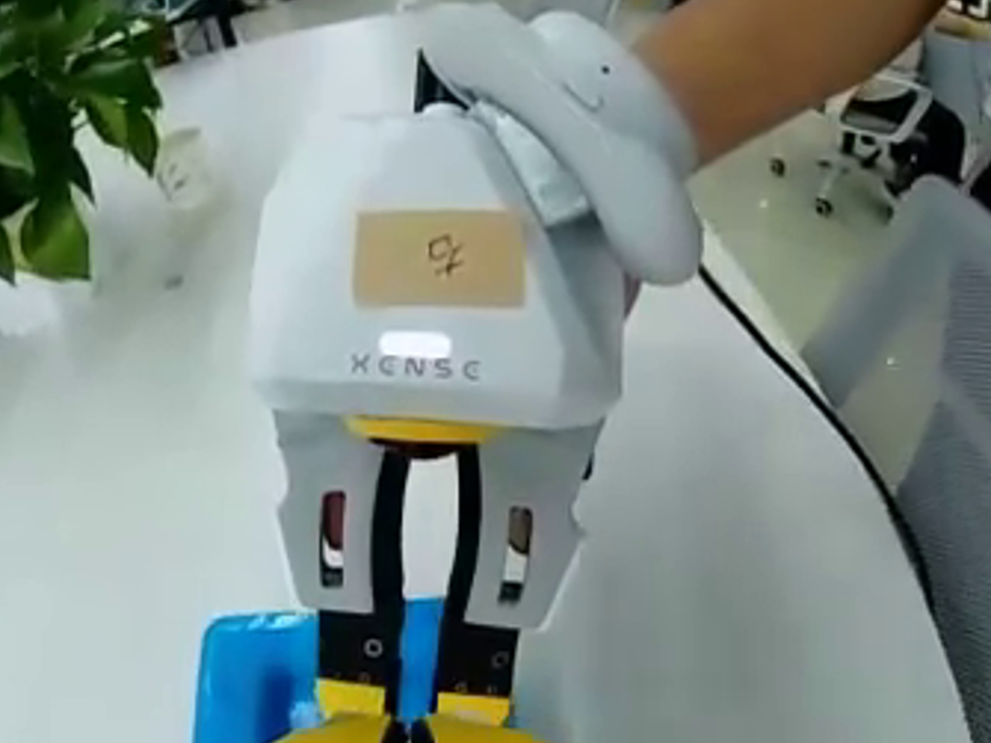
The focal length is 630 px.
To set a sponge in the opposite half of the image from the part of the blue tray located at (x=255, y=655), should the robot put it in the right or left half?
(a) left
(b) right
Answer: (b)
If the blue tray located at (x=255, y=655) slid sideways at a constant speed, which way, left or right, would get it out of the photo later?
(a) right
(b) left
Answer: (a)
